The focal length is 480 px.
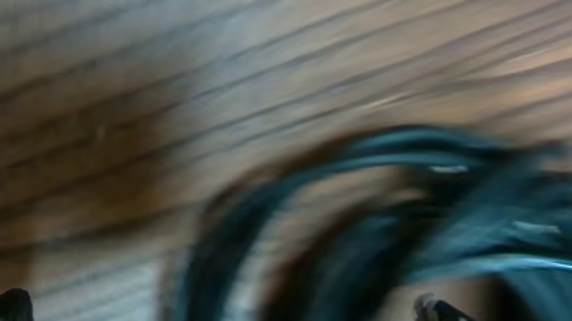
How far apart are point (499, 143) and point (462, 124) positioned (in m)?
0.014

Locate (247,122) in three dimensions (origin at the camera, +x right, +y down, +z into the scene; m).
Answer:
(-0.009, -0.009, 0.113)

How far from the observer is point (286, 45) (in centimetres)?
11.3

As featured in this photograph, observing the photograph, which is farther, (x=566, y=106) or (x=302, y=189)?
(x=566, y=106)

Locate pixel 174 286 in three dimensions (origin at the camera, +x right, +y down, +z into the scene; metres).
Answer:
(-0.027, 0.030, 0.114)

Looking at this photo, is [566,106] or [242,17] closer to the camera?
[242,17]

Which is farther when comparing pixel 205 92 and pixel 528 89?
pixel 528 89

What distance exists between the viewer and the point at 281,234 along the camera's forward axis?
0.121m

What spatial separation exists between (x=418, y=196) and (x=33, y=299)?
9.8 cm

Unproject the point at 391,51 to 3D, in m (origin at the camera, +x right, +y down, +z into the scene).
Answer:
(0.026, -0.027, 0.123)

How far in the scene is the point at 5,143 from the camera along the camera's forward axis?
94 mm

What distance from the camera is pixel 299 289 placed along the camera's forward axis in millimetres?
125

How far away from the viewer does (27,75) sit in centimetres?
9.4

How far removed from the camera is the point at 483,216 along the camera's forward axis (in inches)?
5.45

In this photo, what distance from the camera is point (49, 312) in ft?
0.341

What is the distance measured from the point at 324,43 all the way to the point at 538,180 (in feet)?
0.249

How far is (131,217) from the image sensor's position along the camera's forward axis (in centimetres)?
10.7

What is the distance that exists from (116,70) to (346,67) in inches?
2.15

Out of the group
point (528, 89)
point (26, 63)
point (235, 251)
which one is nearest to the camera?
point (26, 63)

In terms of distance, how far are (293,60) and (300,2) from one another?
1.3 centimetres

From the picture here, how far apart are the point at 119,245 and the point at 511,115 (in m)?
0.110

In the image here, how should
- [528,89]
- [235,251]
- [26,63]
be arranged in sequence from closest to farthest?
1. [26,63]
2. [235,251]
3. [528,89]

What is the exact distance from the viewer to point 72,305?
4.15 inches
